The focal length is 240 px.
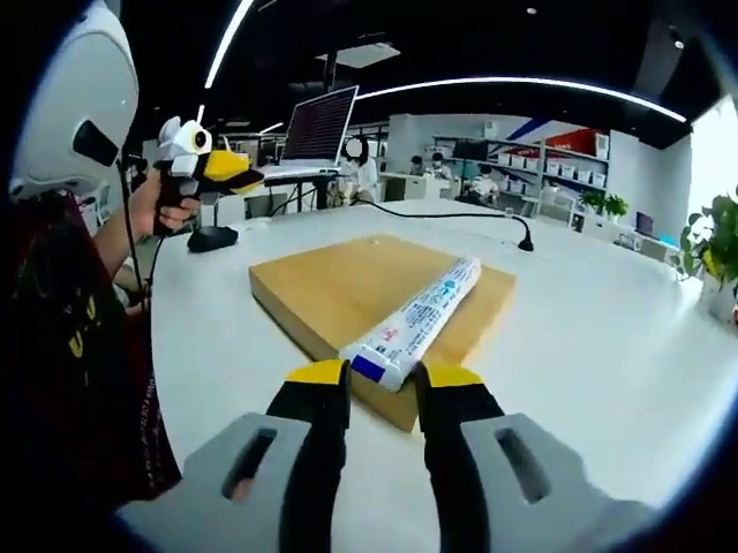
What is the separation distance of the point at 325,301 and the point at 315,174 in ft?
1.554

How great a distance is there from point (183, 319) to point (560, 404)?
34.3cm

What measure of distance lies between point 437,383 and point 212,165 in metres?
0.258

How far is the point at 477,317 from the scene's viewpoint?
18.4 cm

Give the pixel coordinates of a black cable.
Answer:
[461, 214]

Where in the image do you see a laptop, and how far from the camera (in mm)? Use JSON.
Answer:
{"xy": [316, 127], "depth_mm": 666}

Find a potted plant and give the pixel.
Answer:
(718,247)

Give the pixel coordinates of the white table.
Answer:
(600, 334)

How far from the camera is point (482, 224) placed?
0.690m

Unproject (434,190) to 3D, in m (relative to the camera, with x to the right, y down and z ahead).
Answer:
(0.894, -1.105, 3.742)

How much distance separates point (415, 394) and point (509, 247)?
0.475 metres

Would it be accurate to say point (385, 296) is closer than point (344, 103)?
Yes

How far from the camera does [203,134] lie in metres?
0.233

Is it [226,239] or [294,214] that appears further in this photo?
[294,214]

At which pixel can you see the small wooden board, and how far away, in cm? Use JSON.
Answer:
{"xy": [333, 282], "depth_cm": 22.8}

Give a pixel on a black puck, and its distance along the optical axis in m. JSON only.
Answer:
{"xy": [213, 239], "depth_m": 0.363}

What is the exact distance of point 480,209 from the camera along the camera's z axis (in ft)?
3.293

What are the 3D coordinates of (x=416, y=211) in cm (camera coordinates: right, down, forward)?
(12.7, -15.9, 79.1)

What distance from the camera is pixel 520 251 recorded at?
0.463 meters

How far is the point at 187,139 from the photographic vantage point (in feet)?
0.671

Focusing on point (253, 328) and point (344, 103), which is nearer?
point (253, 328)

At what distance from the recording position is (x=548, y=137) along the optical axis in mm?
3656

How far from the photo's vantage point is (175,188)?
207 mm
